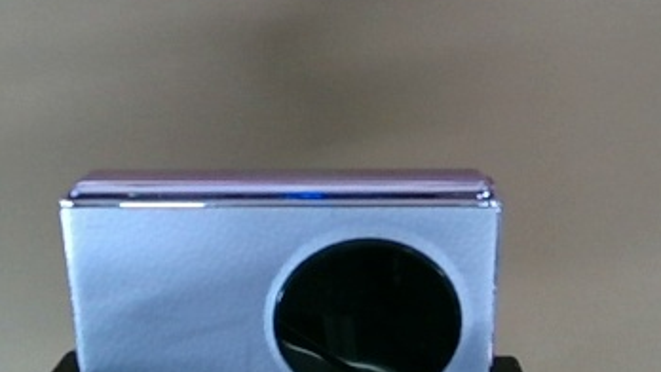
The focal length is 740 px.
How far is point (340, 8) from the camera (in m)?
0.311
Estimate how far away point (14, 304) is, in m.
0.386
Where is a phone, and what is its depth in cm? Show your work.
Pixel: (283, 329)
Edges: (78, 359), (491, 359)
Span in the image = 491 − 78 = 413 px
True span ≈ 7.4 cm
Distance = focal length × true span ÷ span in the image = 740 × 7.4 ÷ 413 = 13.3 cm
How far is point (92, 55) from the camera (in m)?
0.320
